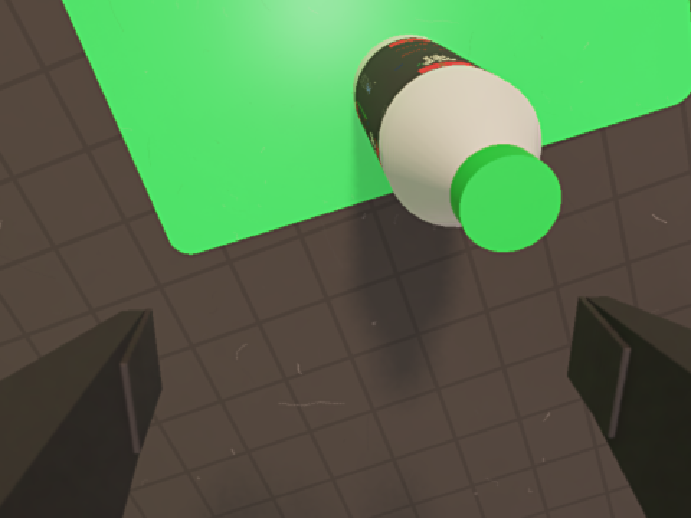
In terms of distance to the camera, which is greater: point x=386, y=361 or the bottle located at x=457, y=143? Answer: point x=386, y=361
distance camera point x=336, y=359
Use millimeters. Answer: 435
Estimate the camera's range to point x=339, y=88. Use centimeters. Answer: 36.2
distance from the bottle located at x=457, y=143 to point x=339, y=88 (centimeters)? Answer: 16.1
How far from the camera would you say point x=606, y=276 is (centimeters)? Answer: 42.6
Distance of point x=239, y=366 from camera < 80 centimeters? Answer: Yes.
